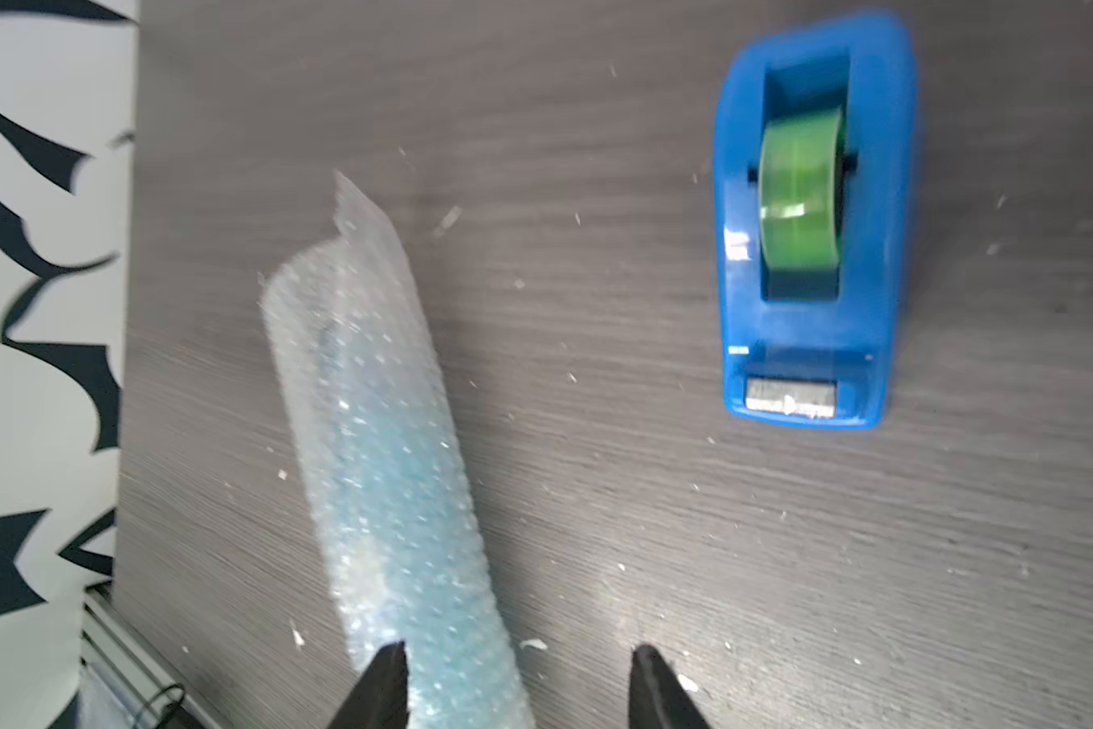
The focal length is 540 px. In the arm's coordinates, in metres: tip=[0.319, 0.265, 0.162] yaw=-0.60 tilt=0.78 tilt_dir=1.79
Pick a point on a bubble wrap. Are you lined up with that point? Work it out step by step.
Bubble wrap: pixel (364, 392)
Going straight down, the gripper lands at: (531, 669)
Offset right in the picture ≈ -0.151 m
Offset up in the picture ≈ 0.042 m
Picture right, in the arm's axes = (cos(yaw), sin(yaw)) = (cos(-0.60), sin(-0.60)) = (0.825, -0.565)
Picture up, in the arm's axes = (-sin(yaw), cos(yaw)) = (0.565, 0.825)
Move = offset right * picture right + offset up * picture up = -0.151 * (0.825, -0.565) + 0.042 * (0.565, 0.825) = (-0.101, 0.120) m
Goal = tip + move = (0.319, 0.265) + (-0.101, 0.120) = (0.218, 0.385) m
Length of the move = sqrt((-0.101)^2 + 0.120^2) = 0.157 m
Lined up (within 0.02 m)? 0.157 >= 0.02, so no
